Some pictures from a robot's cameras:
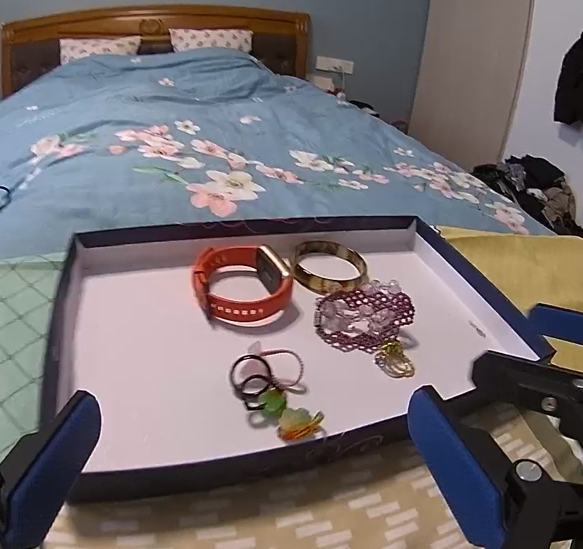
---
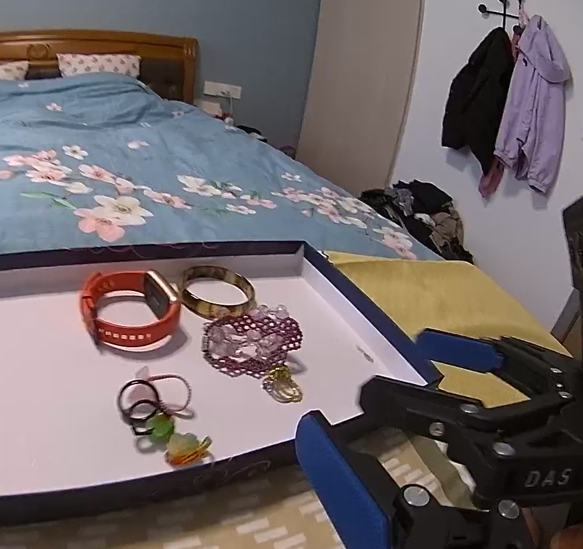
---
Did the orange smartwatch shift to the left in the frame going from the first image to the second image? yes
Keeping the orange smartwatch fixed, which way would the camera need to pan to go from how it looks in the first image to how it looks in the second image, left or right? right
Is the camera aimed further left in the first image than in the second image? yes
